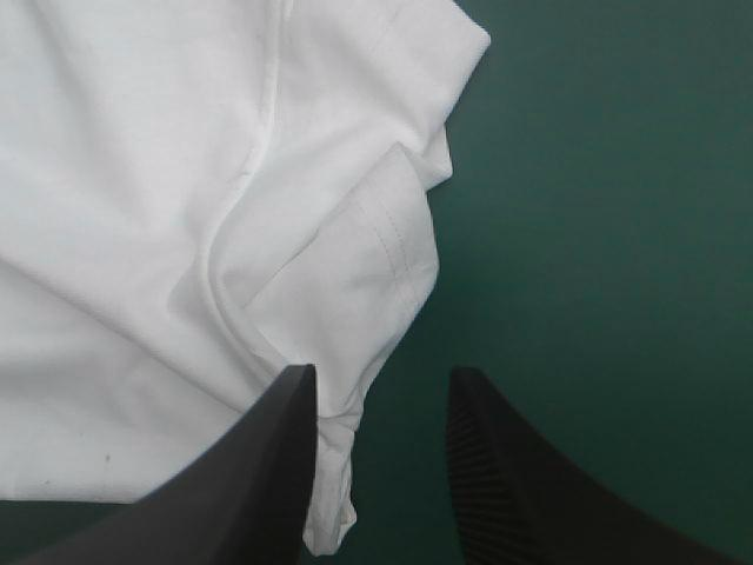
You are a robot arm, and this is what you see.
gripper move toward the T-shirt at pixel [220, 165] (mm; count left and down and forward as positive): [59, -28, 111]
